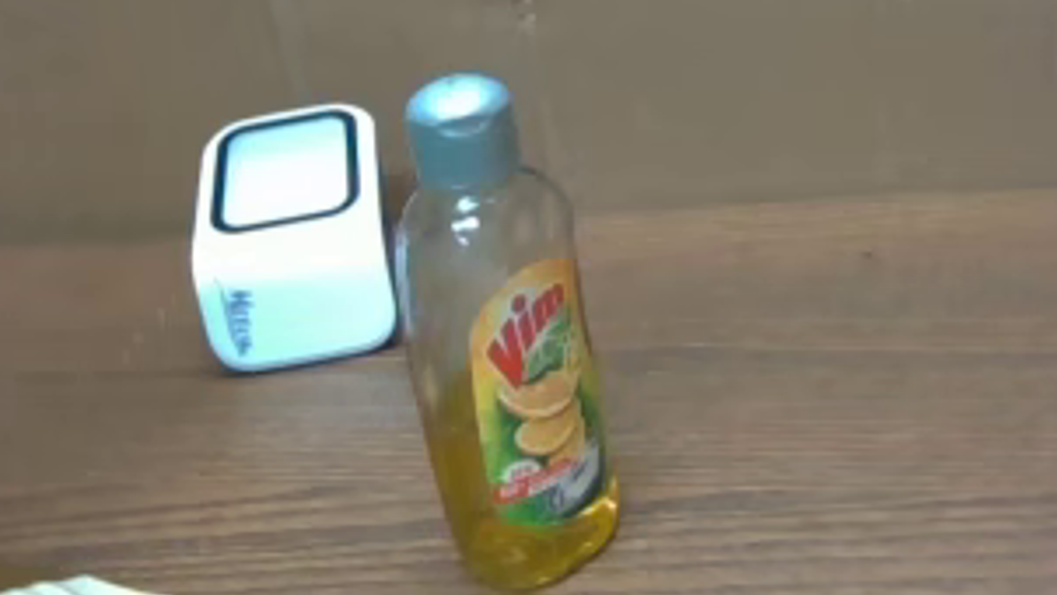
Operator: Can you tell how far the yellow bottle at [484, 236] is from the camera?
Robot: 13.0 in
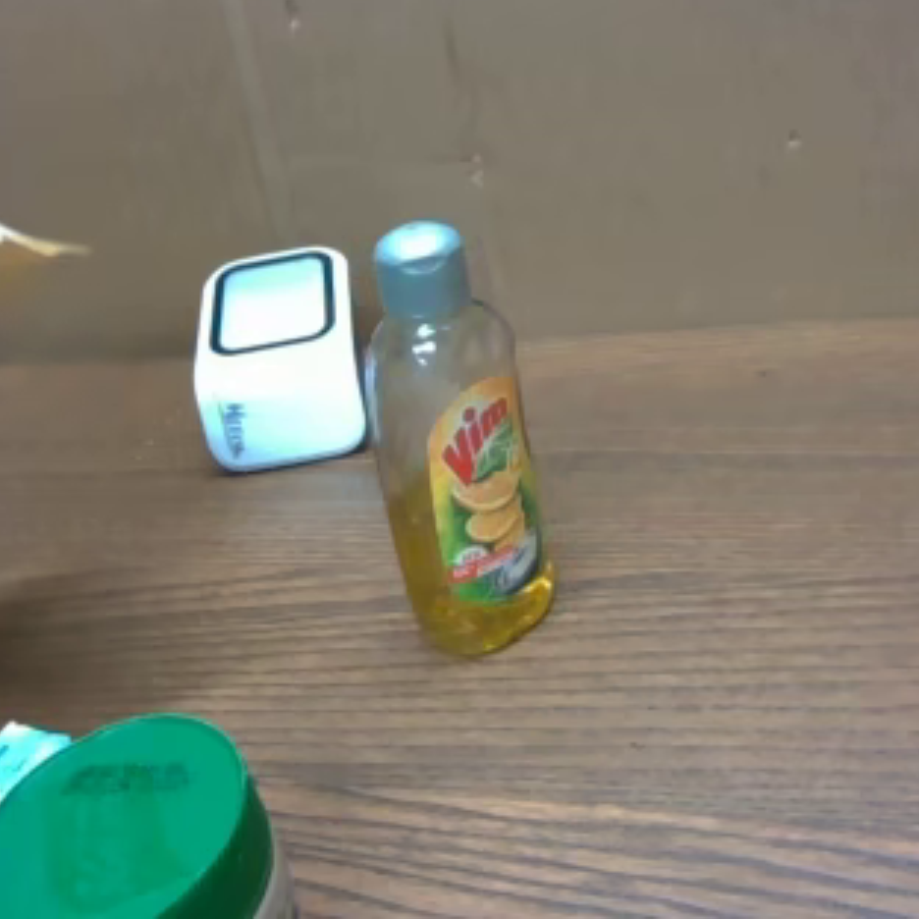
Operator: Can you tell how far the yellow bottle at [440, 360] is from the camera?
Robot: 13.0 in
